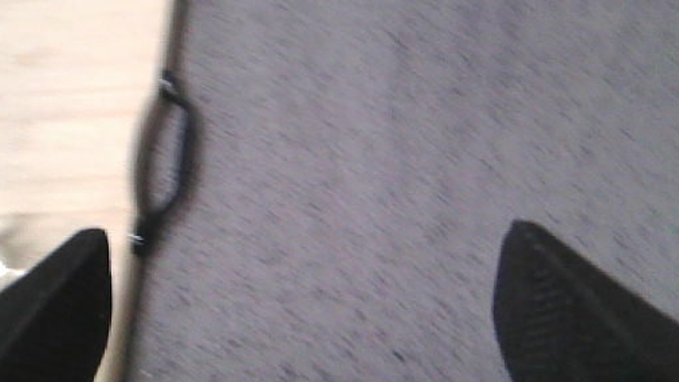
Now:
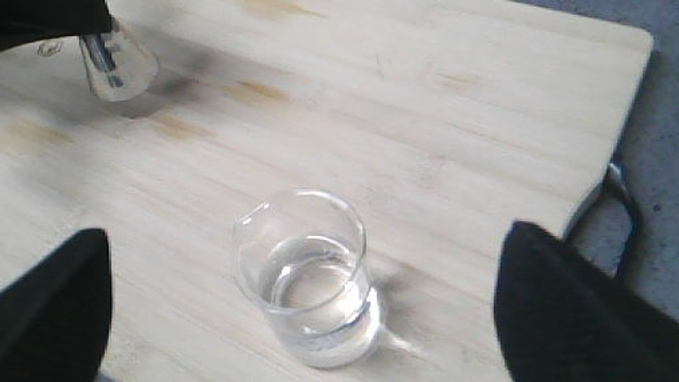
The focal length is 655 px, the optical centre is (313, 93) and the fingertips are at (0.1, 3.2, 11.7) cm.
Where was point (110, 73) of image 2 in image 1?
out of view
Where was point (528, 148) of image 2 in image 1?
[96, 88]
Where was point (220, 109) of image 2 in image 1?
out of view
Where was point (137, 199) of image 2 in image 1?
out of view
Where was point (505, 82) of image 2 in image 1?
[67, 45]
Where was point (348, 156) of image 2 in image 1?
out of view
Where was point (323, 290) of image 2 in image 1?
out of view
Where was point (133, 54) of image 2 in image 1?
out of view
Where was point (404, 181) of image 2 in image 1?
[0, 152]
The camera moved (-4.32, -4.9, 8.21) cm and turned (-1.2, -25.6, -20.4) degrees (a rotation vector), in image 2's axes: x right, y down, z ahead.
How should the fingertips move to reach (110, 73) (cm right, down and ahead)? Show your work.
Match in image 1: out of view, so can't triangulate
Estimated depth ≈ 35.1 cm
Right of the camera = (x − centre x) × depth / focal length = (110 − 313) × 35.1 / 655 = -10.9 cm
Down from the camera = (y − centre y) × depth / focal length = (73 − 93) × 35.1 / 655 = -1.1 cm
Offset = (right, down, depth) − fingertips = (-10.9, -1.1, 35.1) − (0.1, 3.2, 11.7) = (-11.0, -4.3, 23.4) cm
Would the fingertips close on that exact spot? no
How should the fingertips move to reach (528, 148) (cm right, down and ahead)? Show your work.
Match in image 1: (96, 88)
Lens distortion: small
With the camera's turn undone = (96, 88) rotated by (1.2, 25.6, 20.4) degrees = (408, 54)
Parallax in x = 408 − 528 = -120 px
Pixels from centre = 408 − 313 = 95 px
Depth = (focal length × move right − pixels from centre × move ahead) / parallax = (655 × (-4.32) − 95 × 8.21) / (-120) = (-2829.6 − 779.95) / (-120) = -3609.55 / (-120) = 30.1 cm
Right of the camera = (x − centre x) × depth / focal length = (528 − 313) × 30.1 / 655 = 9.9 cm
Down from the camera = (y − centre y) × depth / focal length = (148 − 93) × 30.1 / 655 = 2.5 cm
Offset = (right, down, depth) − fingertips = (9.9, 2.5, 30.1) − (0.1, 3.2, 11.7) = (9.8, -0.7, 18.4) cm
Would the fingertips close on that exact spot? no
